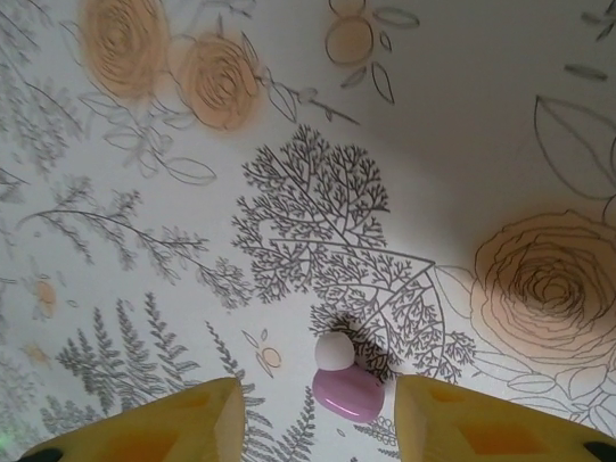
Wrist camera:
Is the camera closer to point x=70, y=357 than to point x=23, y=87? no
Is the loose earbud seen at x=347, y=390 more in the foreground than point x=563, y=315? no
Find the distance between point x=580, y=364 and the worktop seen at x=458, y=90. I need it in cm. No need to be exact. 7
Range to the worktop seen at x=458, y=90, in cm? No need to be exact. 10
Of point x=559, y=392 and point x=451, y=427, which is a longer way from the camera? point x=559, y=392
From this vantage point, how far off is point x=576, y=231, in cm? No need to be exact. 10
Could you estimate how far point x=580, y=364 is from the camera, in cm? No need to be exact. 11
